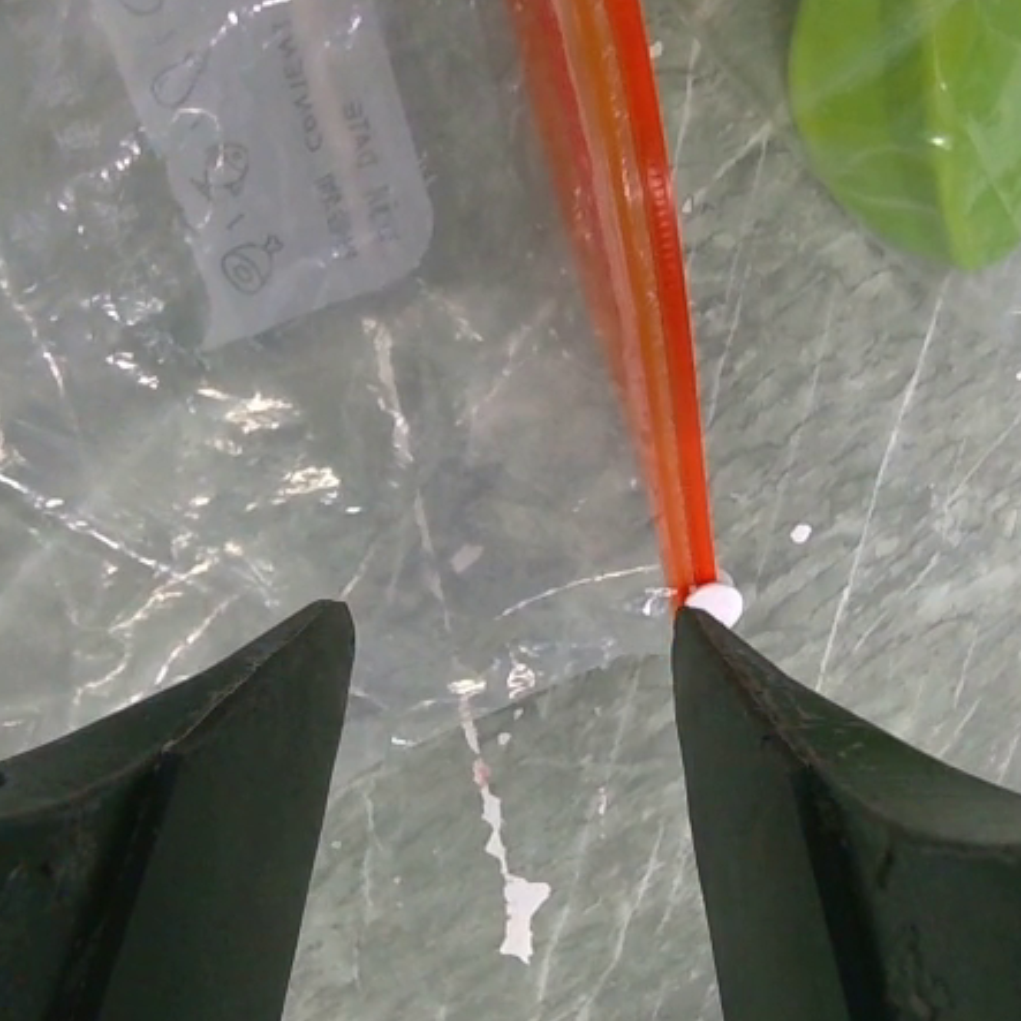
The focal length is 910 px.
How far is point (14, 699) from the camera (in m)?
0.198
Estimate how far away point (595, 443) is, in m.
0.240
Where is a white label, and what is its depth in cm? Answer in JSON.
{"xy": [275, 164], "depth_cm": 18.4}
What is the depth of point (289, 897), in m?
0.117
